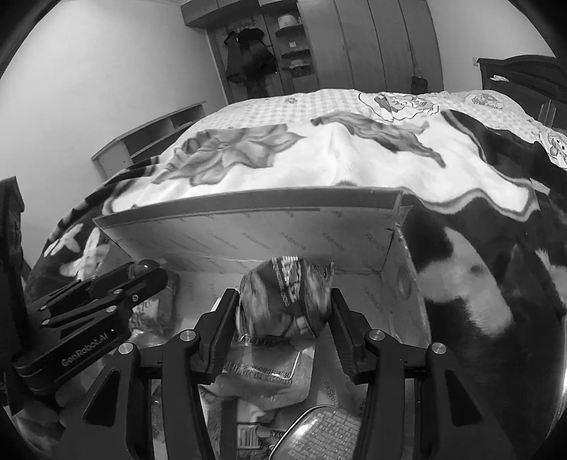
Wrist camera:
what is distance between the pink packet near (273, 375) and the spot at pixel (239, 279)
11cm.

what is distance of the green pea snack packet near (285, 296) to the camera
10cm.

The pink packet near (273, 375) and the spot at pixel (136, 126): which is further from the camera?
The spot at pixel (136, 126).

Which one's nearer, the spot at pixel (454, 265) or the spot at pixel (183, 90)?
The spot at pixel (454, 265).

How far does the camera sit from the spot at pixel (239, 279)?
19cm.

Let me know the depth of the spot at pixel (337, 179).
27cm.

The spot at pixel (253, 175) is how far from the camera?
35cm.

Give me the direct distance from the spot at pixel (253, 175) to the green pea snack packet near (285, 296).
29cm.

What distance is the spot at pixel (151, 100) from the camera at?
148cm.

